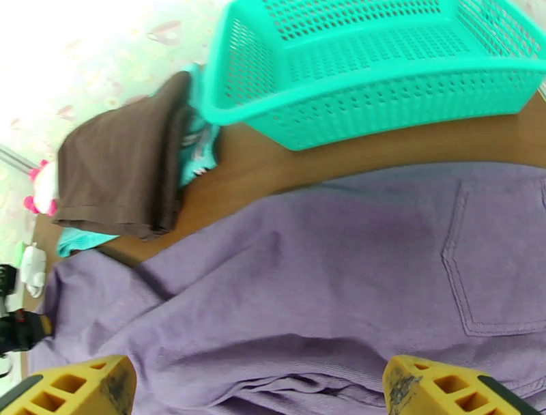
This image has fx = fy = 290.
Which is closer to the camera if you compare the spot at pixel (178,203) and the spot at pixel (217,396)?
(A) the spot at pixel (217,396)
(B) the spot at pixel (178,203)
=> A
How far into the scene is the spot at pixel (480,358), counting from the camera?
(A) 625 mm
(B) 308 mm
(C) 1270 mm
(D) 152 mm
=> D
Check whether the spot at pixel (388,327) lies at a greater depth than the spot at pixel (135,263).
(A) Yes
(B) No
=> B
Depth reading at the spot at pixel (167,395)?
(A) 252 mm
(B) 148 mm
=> A
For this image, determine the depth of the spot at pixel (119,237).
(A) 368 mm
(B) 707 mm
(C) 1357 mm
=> A
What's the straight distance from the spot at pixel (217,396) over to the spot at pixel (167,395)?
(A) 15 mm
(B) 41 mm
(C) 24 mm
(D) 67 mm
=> D
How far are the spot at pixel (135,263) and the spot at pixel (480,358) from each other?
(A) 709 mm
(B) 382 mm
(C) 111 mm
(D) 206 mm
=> B
